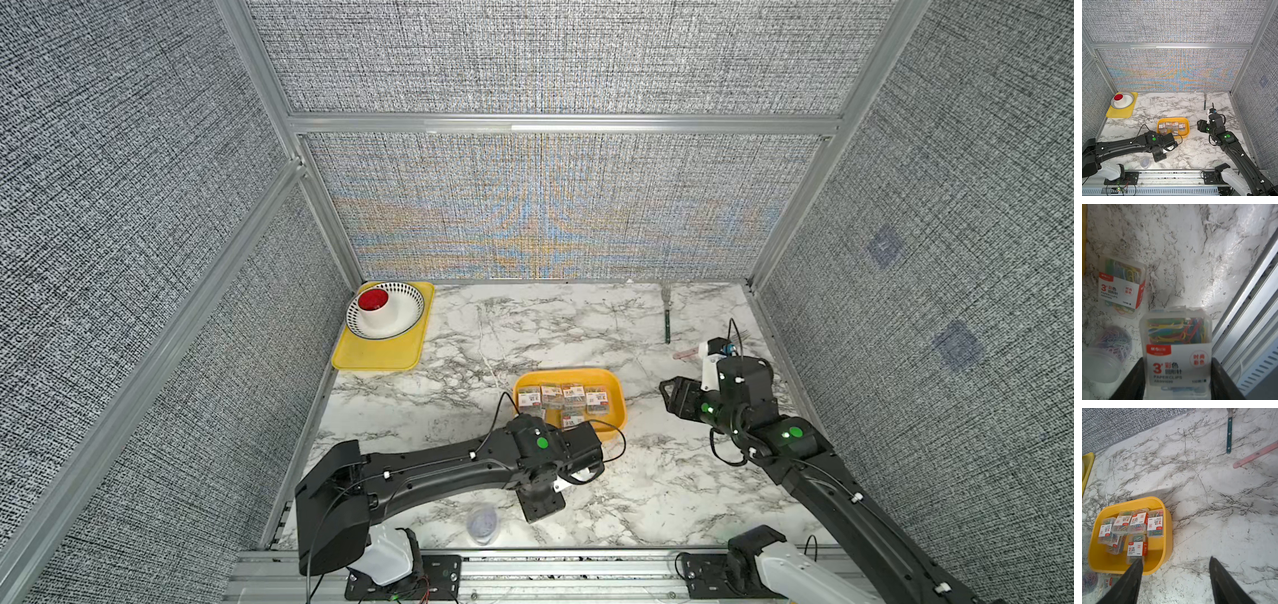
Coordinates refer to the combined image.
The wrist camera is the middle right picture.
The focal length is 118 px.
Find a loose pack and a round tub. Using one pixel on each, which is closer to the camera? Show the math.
Loose pack: pixel (1121, 287), depth ≈ 14.0 cm
Round tub: pixel (1109, 353), depth ≈ 16.6 cm
Compare the depths: 14.0 < 16.6
Closer to the camera: loose pack
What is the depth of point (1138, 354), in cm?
21.8
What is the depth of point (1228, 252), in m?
0.142
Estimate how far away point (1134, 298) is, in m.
0.146
